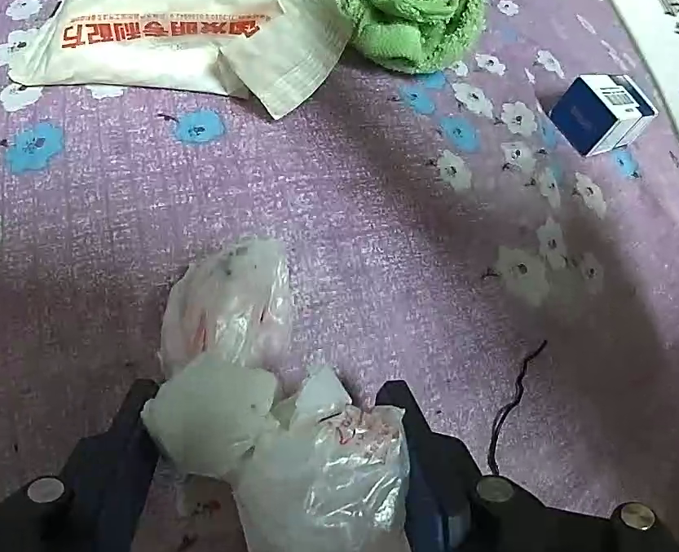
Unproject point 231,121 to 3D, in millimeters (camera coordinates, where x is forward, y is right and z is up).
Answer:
(179, -40, 58)

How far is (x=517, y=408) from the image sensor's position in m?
0.16

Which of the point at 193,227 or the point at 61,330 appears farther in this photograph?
the point at 193,227

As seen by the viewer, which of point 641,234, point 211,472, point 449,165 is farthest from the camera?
point 641,234

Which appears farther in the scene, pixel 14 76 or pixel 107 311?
pixel 14 76

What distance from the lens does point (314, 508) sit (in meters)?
0.09

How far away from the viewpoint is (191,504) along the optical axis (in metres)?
0.11

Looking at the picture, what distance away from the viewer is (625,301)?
212mm

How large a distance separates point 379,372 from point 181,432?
2.85 inches

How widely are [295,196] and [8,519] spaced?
13.4 centimetres

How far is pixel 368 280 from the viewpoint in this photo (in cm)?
16.5

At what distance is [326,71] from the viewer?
0.18m

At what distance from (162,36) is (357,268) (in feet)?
0.36

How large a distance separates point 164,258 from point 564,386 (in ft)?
0.49

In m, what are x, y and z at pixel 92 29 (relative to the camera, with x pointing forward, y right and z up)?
(0.149, -0.087, 0.090)

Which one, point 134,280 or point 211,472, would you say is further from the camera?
point 134,280

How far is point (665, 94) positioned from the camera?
8.4cm

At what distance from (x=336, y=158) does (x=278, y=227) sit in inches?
1.67

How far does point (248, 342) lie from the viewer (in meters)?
0.11

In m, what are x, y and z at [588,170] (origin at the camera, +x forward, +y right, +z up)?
(0.256, 0.143, 0.058)

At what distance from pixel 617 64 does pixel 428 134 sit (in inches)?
12.25

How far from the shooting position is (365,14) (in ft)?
0.69

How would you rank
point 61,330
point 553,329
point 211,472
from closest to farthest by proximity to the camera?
point 211,472 < point 61,330 < point 553,329
